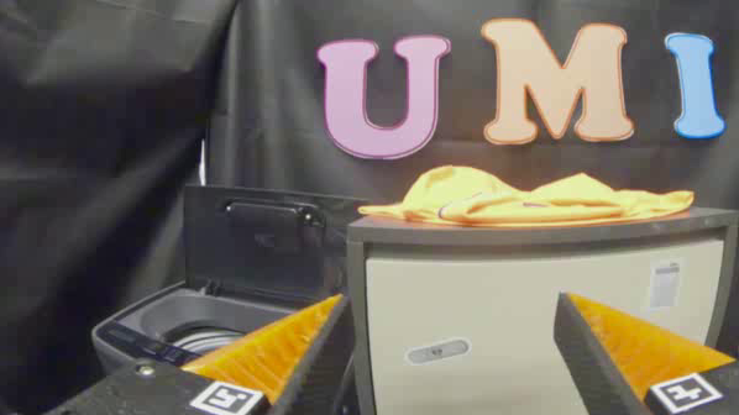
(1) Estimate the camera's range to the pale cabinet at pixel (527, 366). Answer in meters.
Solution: Its depth is about 0.322 meters.
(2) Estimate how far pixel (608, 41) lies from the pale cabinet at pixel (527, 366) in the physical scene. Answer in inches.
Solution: Looks like 30.4 inches.
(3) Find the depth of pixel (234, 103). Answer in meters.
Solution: Looks like 0.822 meters.
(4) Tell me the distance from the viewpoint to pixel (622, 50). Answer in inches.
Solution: I'd say 27.0 inches.
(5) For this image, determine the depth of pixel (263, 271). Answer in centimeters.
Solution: It's 67.4 centimeters away.
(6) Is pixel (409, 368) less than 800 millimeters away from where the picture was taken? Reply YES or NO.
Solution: YES
